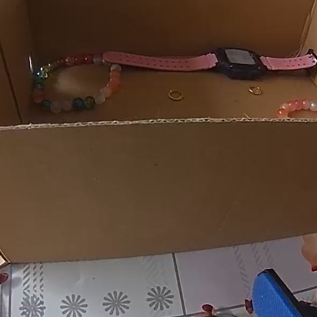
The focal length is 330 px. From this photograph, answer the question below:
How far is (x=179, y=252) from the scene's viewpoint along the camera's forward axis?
19.6cm

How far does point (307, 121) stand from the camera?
11.3 cm

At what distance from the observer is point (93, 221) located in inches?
5.83

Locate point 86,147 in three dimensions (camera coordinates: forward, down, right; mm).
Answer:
(108, -4, -24)

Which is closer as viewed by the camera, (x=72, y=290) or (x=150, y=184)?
(x=150, y=184)

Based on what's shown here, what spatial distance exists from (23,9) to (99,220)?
208 mm

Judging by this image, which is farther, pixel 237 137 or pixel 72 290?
pixel 72 290

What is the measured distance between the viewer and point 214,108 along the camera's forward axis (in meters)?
0.284

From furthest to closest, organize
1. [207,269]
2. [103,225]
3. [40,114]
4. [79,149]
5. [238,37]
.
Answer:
[238,37], [40,114], [207,269], [103,225], [79,149]

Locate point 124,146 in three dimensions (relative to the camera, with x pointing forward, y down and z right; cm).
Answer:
(11.0, -0.4, -1.1)

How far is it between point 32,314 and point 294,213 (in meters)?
0.159

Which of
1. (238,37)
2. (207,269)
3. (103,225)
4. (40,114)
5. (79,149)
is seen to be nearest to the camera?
(79,149)

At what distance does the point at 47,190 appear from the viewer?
0.408 ft

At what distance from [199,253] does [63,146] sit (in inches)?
4.87

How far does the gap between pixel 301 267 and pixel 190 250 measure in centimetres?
7.7

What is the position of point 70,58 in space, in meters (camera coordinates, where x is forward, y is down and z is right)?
(0.310, -0.101, -0.085)

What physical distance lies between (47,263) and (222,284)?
105mm

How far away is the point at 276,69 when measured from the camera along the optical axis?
32.1cm

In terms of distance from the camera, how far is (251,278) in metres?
0.188

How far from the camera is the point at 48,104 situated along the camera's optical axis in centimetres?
26.4

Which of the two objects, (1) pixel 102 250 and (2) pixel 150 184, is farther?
(1) pixel 102 250

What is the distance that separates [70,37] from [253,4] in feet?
0.600

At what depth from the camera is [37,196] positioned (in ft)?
0.418
